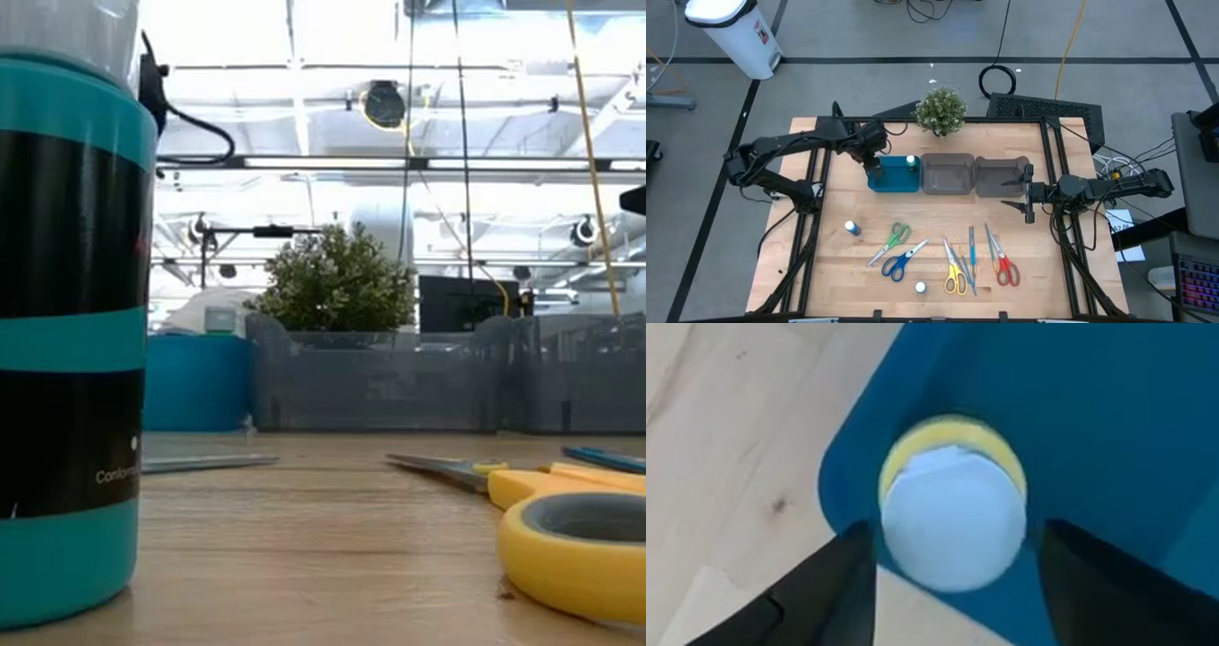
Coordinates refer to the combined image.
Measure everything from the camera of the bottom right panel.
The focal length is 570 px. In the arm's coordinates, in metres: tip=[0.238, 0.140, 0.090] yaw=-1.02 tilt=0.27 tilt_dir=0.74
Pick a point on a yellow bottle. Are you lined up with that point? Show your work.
Yellow bottle: pixel (952, 510)
Spot straight below the gripper: (953, 538)
Error right in the picture ≈ -0.001 m
Error up in the picture ≈ 0.008 m
Picture right, in the arm's axes = (cos(yaw), sin(yaw)) = (cos(-1.02), sin(-1.02)) = (0.523, -0.852)
Picture up, in the arm's axes = (-sin(yaw), cos(yaw)) = (0.852, 0.523)
Move = error right * picture right + error up * picture up = -0.001 * (0.523, -0.852) + 0.008 * (0.852, 0.523) = (0.006, 0.005) m
New position = tip + move = (0.238, 0.140) + (0.006, 0.005) = (0.244, 0.145) m
Distance to move = sqrt(0.006^2 + 0.005^2) = 0.008 m
Lined up (within 0.02 m)? 0.008 < 0.02, so yes
